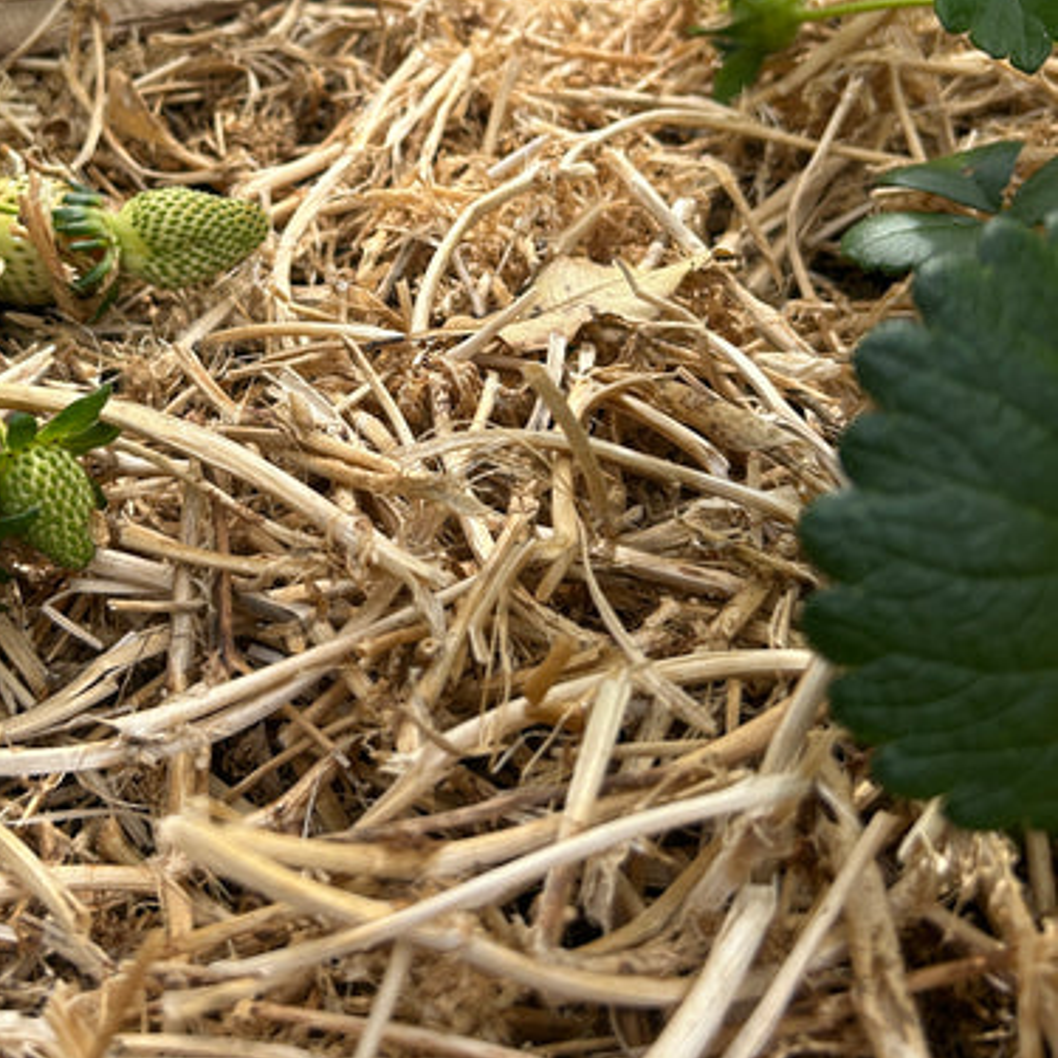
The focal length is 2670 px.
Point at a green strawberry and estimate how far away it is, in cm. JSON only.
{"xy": [162, 235], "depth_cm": 46.2}
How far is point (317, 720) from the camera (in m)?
0.401
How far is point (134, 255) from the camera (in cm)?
46.3
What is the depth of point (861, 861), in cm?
36.1
